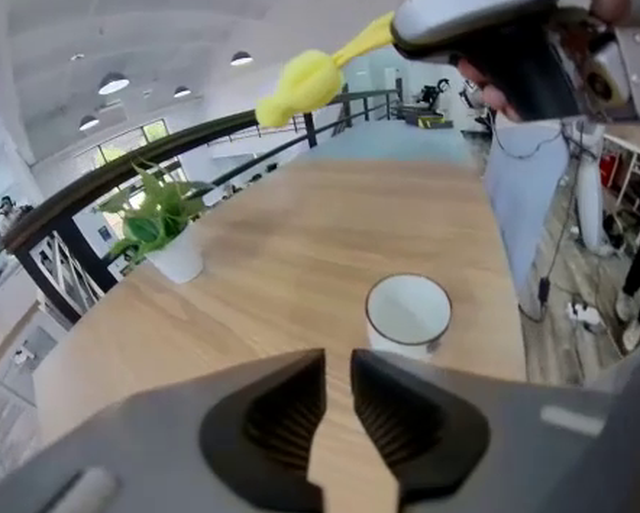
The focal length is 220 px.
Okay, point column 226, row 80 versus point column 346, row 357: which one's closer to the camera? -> point column 346, row 357
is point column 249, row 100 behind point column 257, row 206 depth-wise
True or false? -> true
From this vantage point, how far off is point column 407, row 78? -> about 156.3 in
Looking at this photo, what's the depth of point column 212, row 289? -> about 15.8 in
